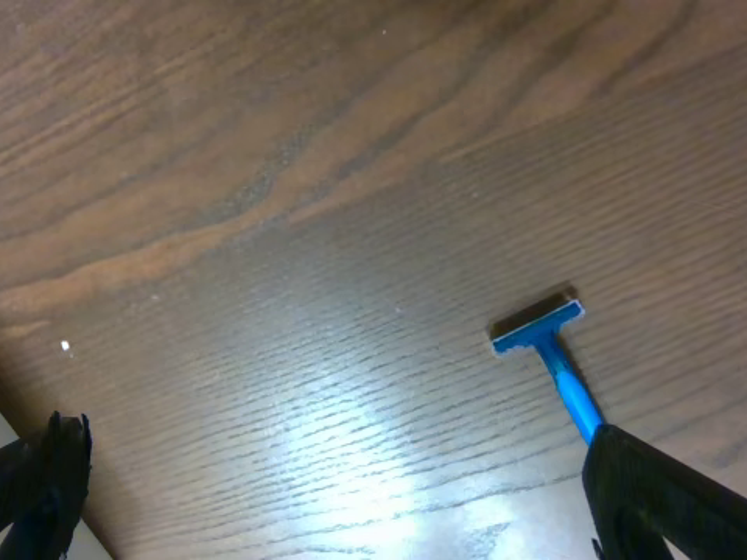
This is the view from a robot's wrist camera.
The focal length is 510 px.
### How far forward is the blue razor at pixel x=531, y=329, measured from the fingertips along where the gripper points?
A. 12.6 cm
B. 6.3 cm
A

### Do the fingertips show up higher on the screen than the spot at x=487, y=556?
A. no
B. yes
B

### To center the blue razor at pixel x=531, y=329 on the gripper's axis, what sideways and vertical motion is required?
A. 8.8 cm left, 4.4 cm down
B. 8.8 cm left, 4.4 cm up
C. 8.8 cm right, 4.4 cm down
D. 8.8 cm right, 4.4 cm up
C

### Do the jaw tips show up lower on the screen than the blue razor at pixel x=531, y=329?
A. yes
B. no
A

